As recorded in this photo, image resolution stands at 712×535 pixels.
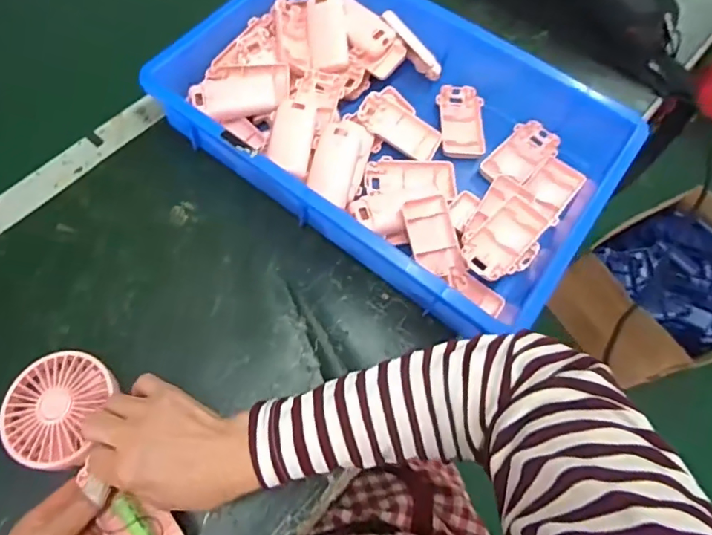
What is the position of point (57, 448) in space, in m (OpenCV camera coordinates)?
(-0.226, 0.136, 0.366)

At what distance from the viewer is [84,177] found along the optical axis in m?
0.505

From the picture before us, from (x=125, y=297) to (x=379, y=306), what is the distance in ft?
0.807

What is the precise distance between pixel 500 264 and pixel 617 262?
770 mm

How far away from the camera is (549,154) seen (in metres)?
0.580

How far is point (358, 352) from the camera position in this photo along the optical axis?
47.9 centimetres

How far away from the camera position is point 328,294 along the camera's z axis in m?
0.504

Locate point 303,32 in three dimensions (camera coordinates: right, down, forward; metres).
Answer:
(-0.063, -0.275, 0.574)

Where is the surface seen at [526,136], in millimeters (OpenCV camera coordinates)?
(188, -149, 593)

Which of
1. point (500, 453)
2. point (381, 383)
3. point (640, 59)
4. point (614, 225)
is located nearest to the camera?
point (500, 453)

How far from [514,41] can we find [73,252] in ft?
1.941

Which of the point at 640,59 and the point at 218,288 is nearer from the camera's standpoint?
the point at 218,288

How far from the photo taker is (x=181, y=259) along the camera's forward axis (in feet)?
1.601

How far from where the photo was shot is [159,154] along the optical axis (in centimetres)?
53.0

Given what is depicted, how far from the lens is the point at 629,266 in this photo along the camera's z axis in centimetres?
114.7

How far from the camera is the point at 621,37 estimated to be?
678 mm

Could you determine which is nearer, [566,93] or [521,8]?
[566,93]

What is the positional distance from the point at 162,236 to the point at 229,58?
0.709 ft

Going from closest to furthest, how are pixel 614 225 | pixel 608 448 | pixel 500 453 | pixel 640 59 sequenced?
pixel 608 448 < pixel 500 453 < pixel 640 59 < pixel 614 225

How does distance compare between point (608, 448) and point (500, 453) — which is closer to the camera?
point (608, 448)

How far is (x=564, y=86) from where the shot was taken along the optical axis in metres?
0.566

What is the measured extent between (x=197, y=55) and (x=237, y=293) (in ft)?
0.873

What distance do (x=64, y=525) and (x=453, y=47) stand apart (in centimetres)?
58.8
